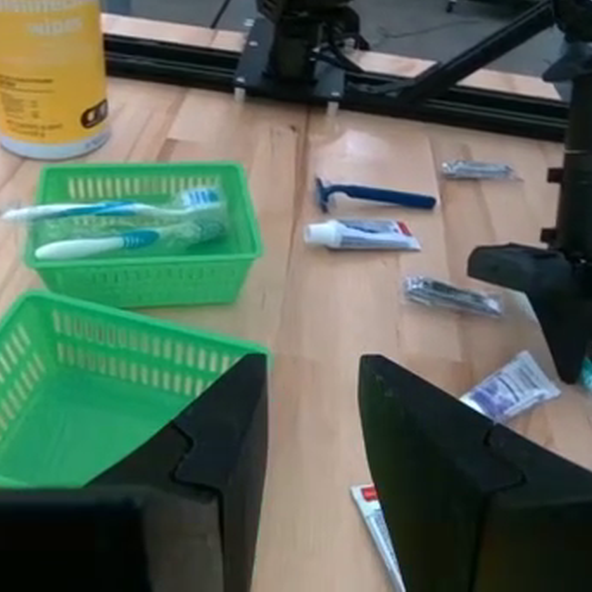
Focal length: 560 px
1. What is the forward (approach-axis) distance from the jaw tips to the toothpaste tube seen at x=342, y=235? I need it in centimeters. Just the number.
34.9
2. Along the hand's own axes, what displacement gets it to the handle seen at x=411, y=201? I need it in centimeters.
right 12.3, down 4.7, forward 41.7
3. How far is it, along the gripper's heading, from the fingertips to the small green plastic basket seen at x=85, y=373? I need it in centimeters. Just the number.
21.6
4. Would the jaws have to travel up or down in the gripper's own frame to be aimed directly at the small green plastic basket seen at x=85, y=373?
down
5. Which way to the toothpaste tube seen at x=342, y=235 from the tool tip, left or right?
right
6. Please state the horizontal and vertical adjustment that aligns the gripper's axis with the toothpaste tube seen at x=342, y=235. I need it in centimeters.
right 5.2, down 6.2
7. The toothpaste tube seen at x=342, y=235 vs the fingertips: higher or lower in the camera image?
higher
